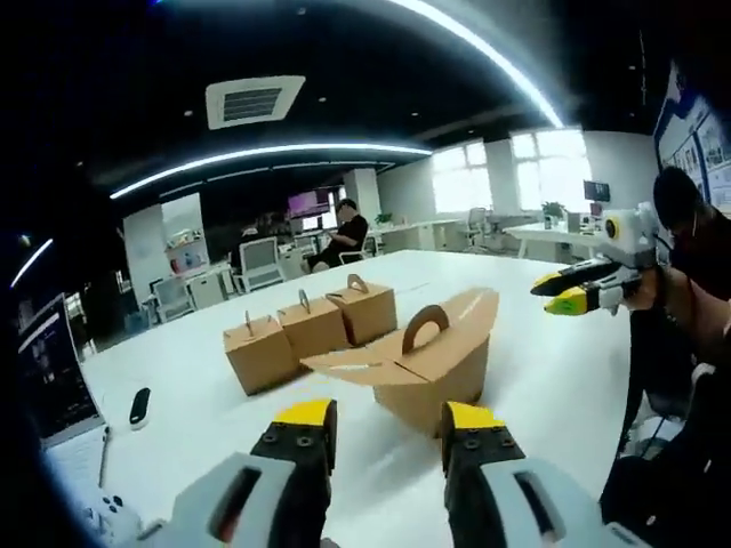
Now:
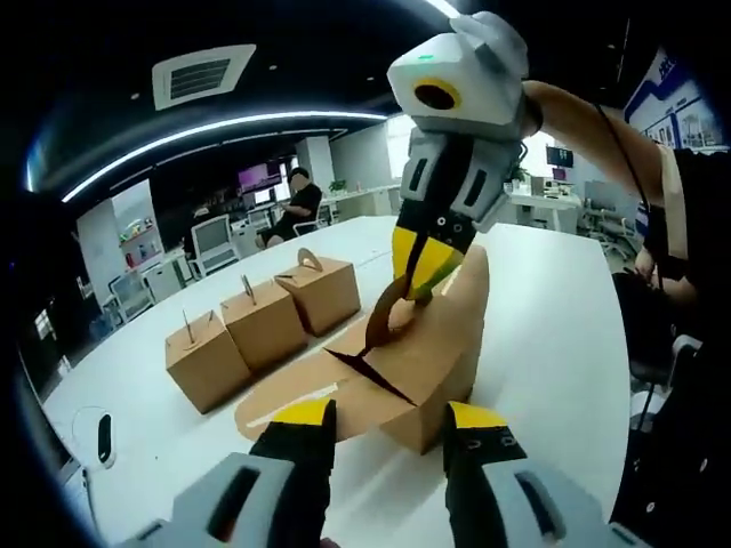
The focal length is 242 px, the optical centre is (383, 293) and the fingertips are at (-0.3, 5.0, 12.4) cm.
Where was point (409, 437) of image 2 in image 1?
[421, 421]
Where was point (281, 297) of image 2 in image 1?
[332, 310]
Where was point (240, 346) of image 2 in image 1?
[292, 344]
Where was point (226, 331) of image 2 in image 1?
[282, 331]
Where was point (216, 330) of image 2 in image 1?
[273, 329]
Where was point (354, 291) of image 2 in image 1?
[393, 313]
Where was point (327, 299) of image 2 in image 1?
[369, 317]
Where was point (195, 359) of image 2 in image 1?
[252, 349]
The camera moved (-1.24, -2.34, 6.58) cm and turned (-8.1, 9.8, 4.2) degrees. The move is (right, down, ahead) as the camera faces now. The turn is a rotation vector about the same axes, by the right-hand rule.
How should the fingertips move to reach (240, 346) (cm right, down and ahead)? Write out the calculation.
In image 1: (292, 344)
Lens distortion: too large to triangulate
Estimated depth ≈ 26.1 cm
Right of the camera ≈ -18.0 cm
Down from the camera ≈ 6.6 cm
Offset = (right, down, depth) − fingertips = (-18.0, 6.6, 26.1) − (-0.3, 5.0, 12.4) = (-17.7, 1.6, 13.7) cm
Would the fingertips close on that exact spot? no
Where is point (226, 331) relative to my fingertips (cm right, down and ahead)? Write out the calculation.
In image 1: (282, 331)
Lens distortion: too large to triangulate
Estimated depth ≈ 23.9 cm
Right of the camera ≈ -18.5 cm
Down from the camera ≈ 4.5 cm
Offset = (right, down, depth) − fingertips = (-18.5, 4.5, 23.9) − (-0.3, 5.0, 12.4) = (-18.2, -0.5, 11.5) cm
Would the fingertips close on that exact spot? no
